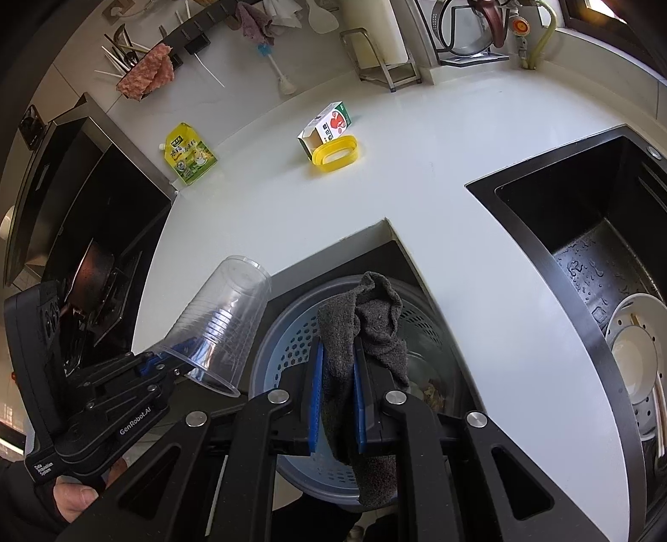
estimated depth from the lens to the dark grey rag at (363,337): 0.115 m
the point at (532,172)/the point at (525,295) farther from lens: The point at (532,172)
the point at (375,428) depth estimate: 0.065 m
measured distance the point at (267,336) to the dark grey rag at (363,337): 0.246 m
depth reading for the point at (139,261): 0.582 m
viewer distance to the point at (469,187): 0.243 m
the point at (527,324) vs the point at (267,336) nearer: The point at (527,324)
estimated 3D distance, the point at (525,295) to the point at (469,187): 0.135 m
